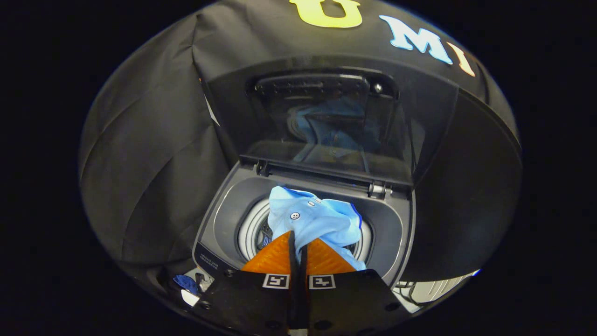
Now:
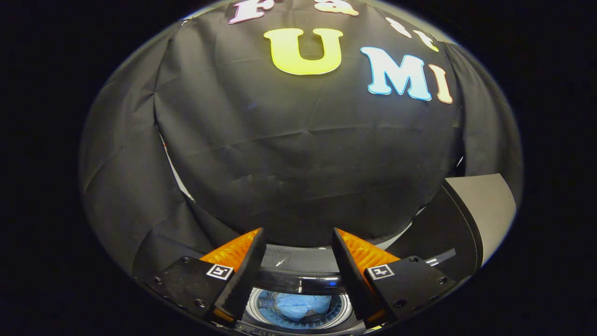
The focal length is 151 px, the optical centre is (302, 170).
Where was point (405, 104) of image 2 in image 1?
[428, 60]
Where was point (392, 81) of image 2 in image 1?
[413, 42]
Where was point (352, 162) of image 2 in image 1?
hidden
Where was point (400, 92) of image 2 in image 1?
[422, 51]
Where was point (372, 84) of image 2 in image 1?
[394, 40]
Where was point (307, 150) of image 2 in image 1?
hidden
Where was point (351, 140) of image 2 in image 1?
hidden
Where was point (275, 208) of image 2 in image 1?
hidden
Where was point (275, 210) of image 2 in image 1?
hidden
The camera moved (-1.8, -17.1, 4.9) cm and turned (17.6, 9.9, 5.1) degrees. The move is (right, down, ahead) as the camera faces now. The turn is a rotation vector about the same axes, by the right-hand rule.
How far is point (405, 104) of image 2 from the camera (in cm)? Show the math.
Match in image 1: (428, 60)
Lens distortion: too large to triangulate
Depth ≈ 51.6 cm
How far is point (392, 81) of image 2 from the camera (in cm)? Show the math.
Match in image 1: (413, 42)
Lens distortion: too large to triangulate
Depth ≈ 46.6 cm
